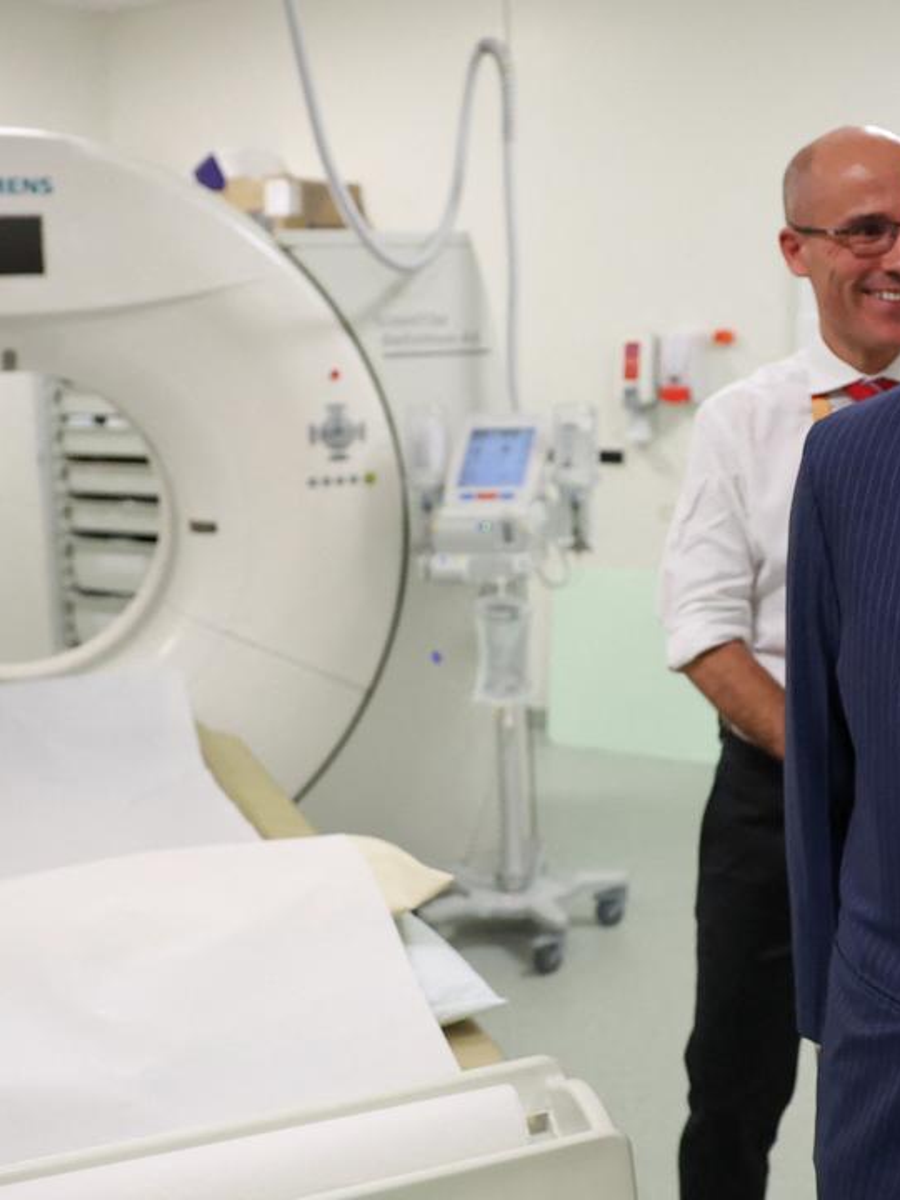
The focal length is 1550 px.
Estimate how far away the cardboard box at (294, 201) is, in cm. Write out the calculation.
Edge pixels: (223, 197), (364, 204)
Actual size: about 29.1 cm
Size in pixels = sqrt((364 - 223)^2 + (204 - 197)^2) = 141 px
Distance = focal length * actual size / size in pixels = 1550 * 29.1 / 141 = 319.9 cm
